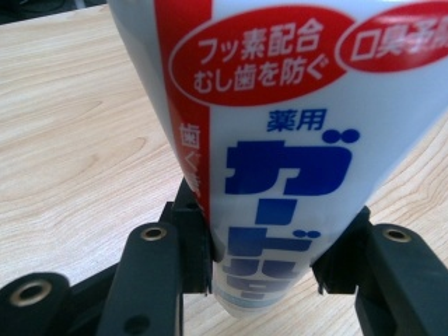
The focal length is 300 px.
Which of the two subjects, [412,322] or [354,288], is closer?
[412,322]

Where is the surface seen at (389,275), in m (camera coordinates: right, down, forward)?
(0.033, 0.021, 0.060)

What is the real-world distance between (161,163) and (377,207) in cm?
17.7

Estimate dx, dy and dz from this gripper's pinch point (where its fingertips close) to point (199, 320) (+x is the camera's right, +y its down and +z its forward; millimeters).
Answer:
(-26, 86, 73)

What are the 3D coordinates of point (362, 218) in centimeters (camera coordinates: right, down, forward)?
(3.6, 1.3, 7.9)

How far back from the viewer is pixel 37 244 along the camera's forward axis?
20.7cm

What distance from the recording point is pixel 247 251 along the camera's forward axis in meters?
0.079

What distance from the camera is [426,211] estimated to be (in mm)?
240

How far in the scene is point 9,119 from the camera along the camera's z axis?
26.8 centimetres

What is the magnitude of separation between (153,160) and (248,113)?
0.215m

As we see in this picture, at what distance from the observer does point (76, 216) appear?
0.220 meters

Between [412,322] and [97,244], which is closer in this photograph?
[412,322]

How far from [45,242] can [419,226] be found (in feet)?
0.900

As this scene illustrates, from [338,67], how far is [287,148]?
16 millimetres

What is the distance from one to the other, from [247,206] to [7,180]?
0.240 metres

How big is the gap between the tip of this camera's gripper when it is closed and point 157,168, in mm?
150

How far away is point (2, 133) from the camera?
25.8 centimetres

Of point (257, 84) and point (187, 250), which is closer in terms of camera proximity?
point (257, 84)

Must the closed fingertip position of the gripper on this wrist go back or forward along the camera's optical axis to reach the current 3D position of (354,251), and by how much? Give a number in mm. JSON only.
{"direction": "back", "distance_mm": 34}

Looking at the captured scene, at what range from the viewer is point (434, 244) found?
224mm

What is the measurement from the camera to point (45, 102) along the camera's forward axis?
0.282 meters

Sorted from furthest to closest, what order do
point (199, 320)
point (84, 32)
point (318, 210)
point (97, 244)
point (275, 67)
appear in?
point (84, 32) > point (97, 244) > point (199, 320) > point (318, 210) > point (275, 67)

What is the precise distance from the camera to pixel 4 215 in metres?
0.217

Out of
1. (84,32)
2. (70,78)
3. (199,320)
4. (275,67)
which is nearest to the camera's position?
(275,67)

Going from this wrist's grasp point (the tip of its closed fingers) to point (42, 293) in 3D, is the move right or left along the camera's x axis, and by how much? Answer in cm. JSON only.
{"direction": "left", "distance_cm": 4.4}

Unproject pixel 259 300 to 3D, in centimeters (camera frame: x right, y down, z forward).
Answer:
(1.3, 4.8, 11.1)

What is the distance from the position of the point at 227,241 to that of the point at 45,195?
0.664 ft
